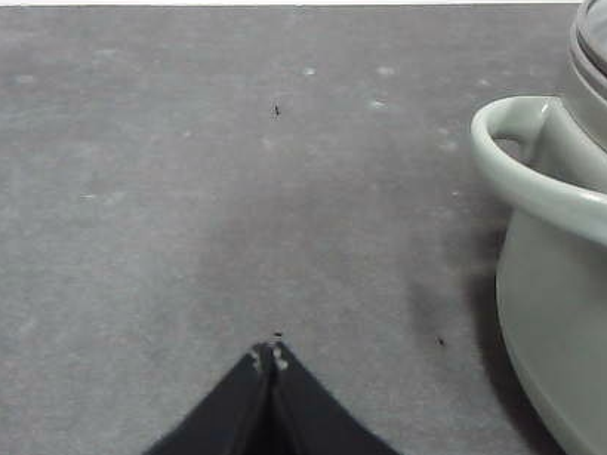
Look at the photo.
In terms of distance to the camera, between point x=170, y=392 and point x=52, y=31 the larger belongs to point x=52, y=31.
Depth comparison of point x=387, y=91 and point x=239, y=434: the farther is point x=387, y=91.
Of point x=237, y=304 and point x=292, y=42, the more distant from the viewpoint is point x=292, y=42.
